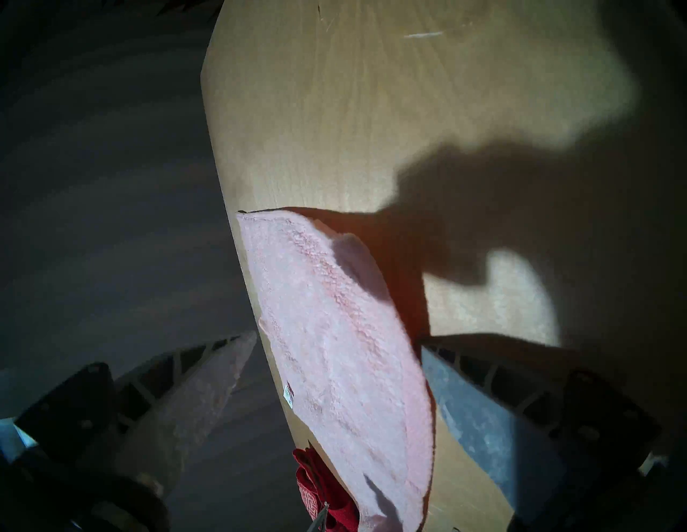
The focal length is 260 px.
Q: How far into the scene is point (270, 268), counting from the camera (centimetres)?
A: 28.4 cm
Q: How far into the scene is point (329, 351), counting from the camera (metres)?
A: 0.202 m
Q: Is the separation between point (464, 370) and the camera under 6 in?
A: Yes
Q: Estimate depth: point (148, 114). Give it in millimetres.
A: 722 mm
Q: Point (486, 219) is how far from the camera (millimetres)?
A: 74 mm
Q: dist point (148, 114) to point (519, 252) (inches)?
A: 41.3 in
